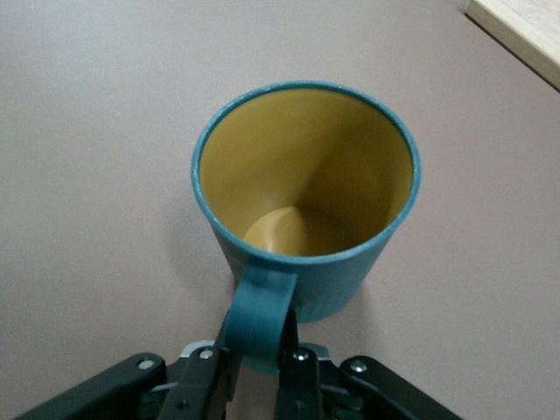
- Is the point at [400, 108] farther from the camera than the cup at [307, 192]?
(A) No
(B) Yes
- B
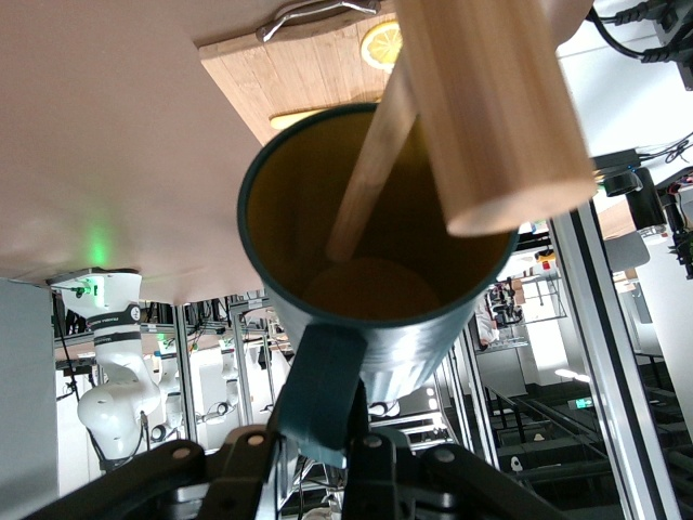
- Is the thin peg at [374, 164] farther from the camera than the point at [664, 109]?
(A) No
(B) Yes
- A
